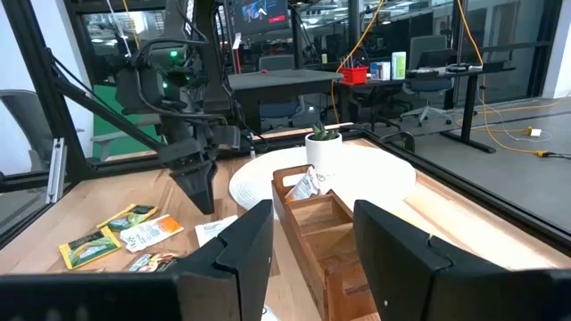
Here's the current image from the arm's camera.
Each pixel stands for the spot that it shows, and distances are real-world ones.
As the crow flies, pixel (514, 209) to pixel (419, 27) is 387 centimeters.
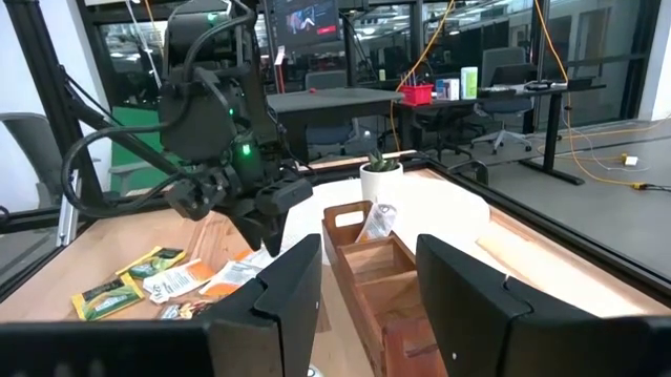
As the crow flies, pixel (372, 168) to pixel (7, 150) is 258 centimeters.
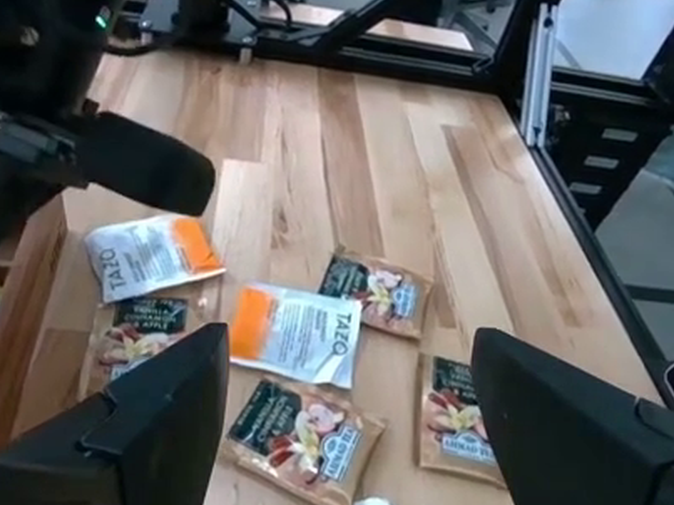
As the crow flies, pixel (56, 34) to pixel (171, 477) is 19 centimeters.
